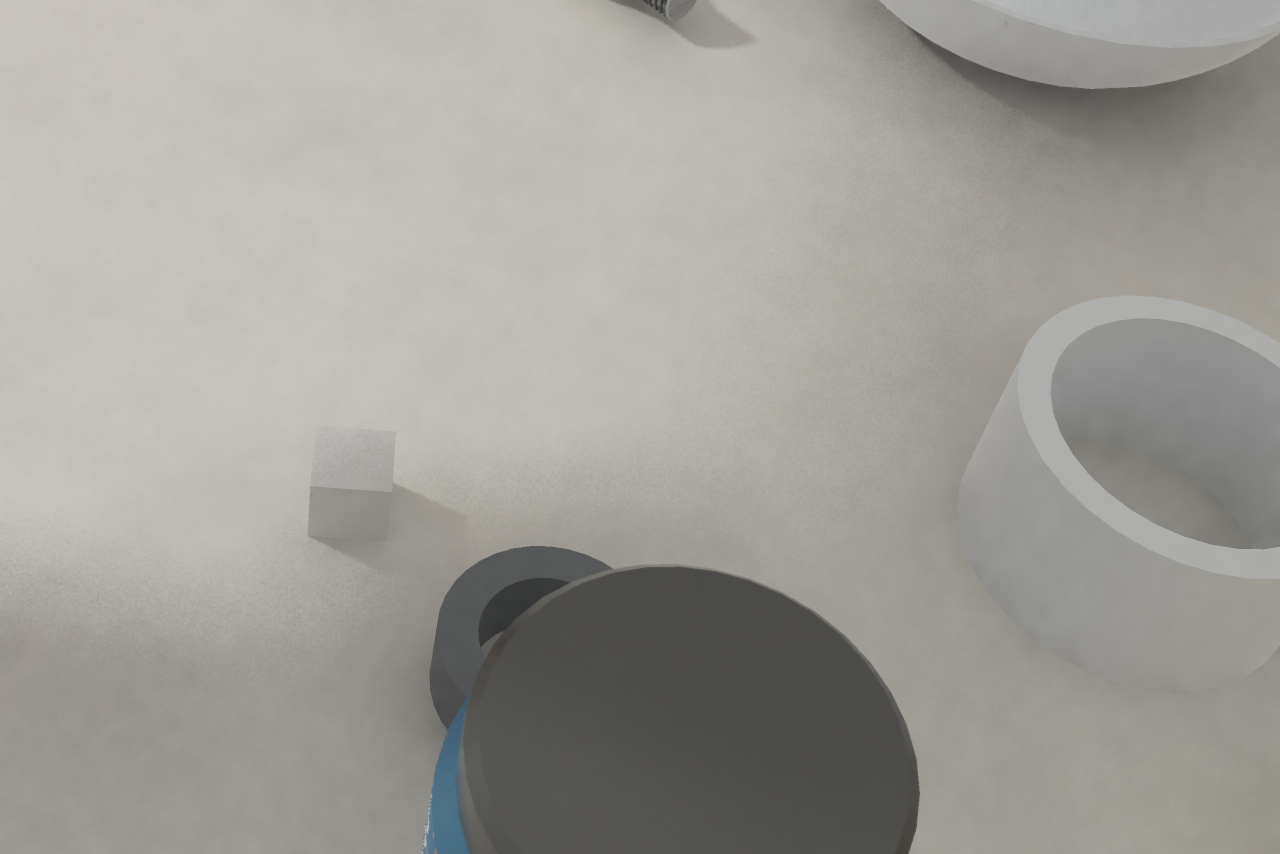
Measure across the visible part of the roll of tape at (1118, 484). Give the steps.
Physical size ≈ 10.1 cm
Edges: (1118, 296), (1118, 682)
Size in the image = 682 - 296 = 386 px
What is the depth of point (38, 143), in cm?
49.1
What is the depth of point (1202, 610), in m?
0.41
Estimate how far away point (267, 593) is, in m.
0.40
